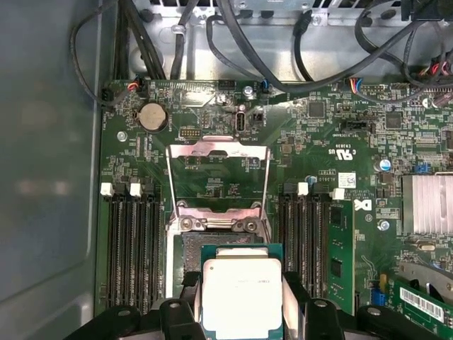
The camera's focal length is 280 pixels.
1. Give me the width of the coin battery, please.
About 2.3 cm.
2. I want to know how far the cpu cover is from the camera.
About 20.1 cm.
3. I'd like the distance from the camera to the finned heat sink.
About 19.1 cm.
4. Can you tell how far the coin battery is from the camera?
About 20.6 cm.
